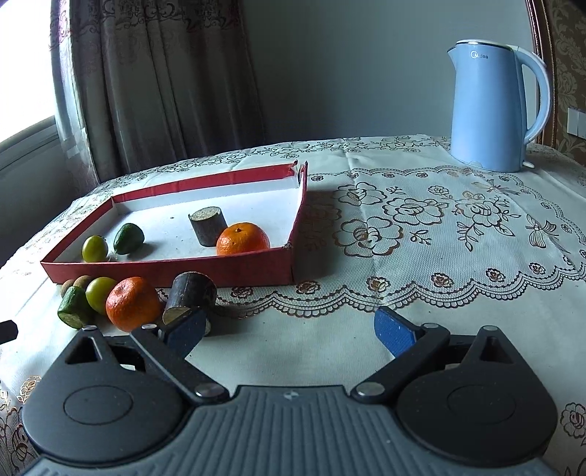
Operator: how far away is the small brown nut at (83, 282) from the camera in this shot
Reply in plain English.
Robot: That's 203 mm.
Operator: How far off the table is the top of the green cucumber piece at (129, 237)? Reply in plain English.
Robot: Its top is 29 mm up.
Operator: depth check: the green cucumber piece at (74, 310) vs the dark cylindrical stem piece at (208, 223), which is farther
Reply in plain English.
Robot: The dark cylindrical stem piece is deeper.
